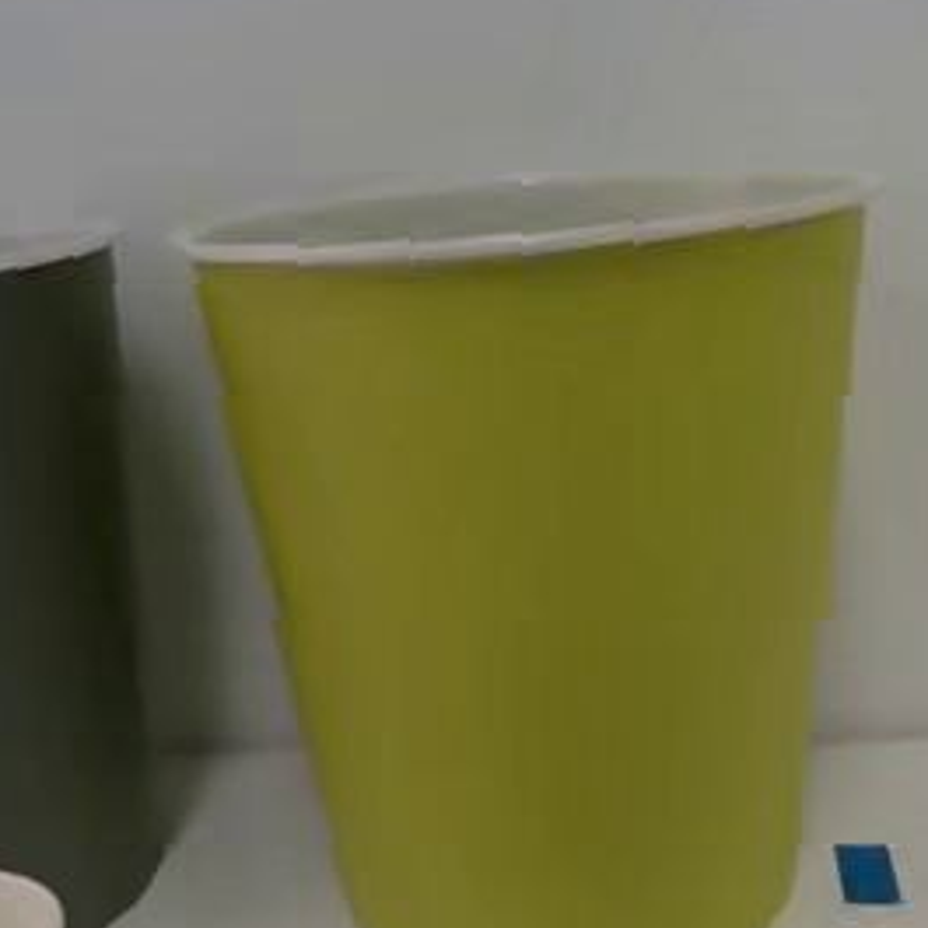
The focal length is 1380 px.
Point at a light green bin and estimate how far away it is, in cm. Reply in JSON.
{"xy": [551, 555], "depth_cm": 35.5}
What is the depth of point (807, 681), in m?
0.43
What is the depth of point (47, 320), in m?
0.41
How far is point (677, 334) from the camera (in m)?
0.33
